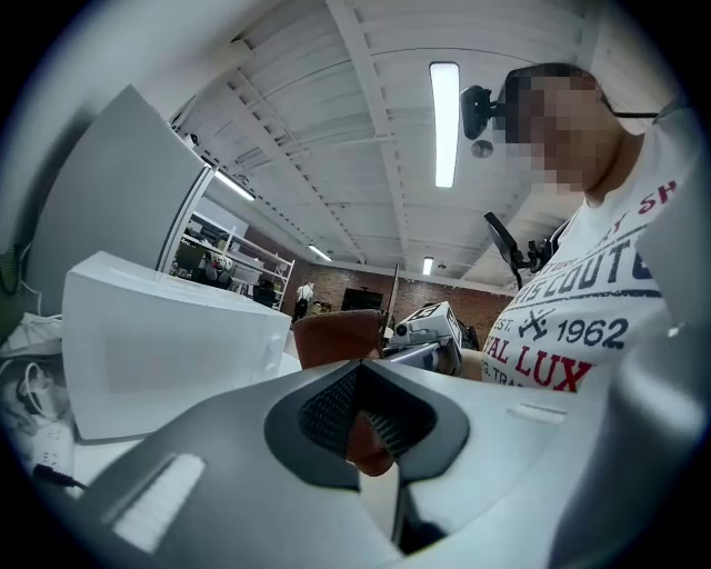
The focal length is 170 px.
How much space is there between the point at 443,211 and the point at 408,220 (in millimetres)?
721

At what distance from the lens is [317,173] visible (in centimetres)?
239.4

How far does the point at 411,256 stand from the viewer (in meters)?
4.67

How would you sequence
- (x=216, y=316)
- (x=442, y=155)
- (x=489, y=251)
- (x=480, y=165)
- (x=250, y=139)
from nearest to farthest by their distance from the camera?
(x=216, y=316) → (x=442, y=155) → (x=480, y=165) → (x=250, y=139) → (x=489, y=251)

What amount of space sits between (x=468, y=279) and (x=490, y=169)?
4.12 metres

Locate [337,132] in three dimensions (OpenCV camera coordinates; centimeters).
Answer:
(-23.5, -175.8, 160.3)

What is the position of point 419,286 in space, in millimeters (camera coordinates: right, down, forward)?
(1943, 164, 5046)

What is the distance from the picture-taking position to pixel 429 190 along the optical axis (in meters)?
2.18

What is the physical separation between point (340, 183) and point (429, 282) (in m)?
3.92

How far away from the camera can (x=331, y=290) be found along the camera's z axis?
531.7cm

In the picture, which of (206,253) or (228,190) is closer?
(206,253)

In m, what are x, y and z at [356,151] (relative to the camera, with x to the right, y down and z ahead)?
(-0.012, -1.663, 1.848)

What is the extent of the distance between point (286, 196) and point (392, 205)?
220.1 cm

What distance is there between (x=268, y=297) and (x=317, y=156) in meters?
2.49

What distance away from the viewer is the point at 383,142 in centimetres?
149.6

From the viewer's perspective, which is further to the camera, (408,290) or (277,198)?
(408,290)

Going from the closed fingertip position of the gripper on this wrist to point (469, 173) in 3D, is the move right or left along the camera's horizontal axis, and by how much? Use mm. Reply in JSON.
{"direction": "right", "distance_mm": 1393}

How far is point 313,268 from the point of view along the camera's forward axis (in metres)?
5.64

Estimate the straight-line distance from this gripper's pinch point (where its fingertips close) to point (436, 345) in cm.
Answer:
14.5

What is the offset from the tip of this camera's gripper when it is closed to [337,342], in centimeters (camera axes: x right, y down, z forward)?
(-2.6, 0.2, 3.4)

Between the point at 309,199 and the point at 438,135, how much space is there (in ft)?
8.00

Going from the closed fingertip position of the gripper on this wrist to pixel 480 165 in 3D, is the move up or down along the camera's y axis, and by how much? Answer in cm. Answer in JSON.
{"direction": "up", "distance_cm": 141.2}

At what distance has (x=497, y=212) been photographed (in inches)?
80.84

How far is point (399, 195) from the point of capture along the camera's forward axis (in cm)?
228.8

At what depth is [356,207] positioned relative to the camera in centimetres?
308.5

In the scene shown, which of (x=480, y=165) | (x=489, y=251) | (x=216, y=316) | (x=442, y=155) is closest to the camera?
(x=216, y=316)
